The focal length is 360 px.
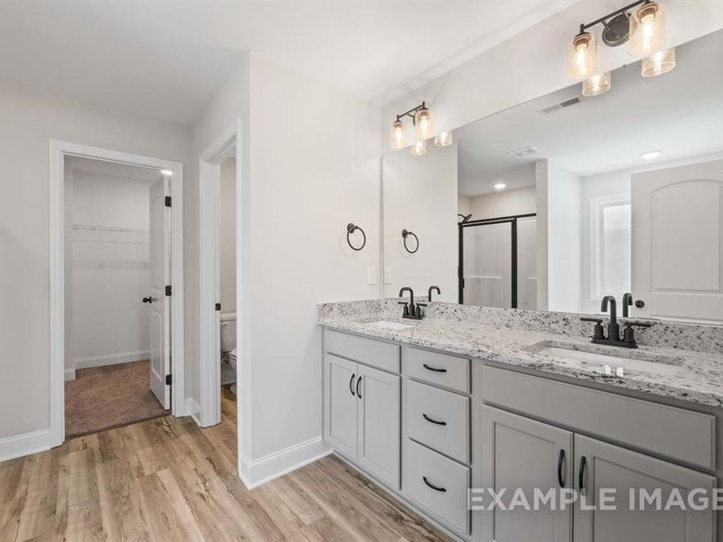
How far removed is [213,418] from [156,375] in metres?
0.89

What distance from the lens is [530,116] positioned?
190 cm

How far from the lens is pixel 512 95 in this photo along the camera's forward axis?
1.93m

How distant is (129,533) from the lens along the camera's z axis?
64.6 inches

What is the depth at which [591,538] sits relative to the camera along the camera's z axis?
119 cm

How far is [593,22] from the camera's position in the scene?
1631 millimetres

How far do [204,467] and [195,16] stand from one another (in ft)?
8.22

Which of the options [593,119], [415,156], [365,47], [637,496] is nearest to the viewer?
[637,496]

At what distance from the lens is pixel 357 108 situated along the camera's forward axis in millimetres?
2558

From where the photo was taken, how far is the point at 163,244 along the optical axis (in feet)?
9.84

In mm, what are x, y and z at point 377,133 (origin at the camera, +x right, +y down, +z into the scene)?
(114, -1025, 2681)

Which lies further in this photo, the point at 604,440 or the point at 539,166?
the point at 539,166

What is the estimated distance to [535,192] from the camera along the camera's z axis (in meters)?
1.93

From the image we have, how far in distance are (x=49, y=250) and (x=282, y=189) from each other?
170 cm

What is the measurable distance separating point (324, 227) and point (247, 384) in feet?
3.51

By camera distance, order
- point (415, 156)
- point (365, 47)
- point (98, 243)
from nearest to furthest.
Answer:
point (365, 47), point (415, 156), point (98, 243)

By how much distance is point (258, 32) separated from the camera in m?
1.87

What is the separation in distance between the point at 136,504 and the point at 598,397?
2.20 m

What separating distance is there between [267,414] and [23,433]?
170 cm

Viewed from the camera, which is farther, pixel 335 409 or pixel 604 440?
pixel 335 409

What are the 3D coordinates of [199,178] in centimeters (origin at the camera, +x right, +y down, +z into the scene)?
(-127, -72, 278)

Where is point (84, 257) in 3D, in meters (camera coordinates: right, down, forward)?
(-3.33, -0.16, 4.25)

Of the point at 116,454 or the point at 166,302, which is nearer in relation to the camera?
the point at 116,454
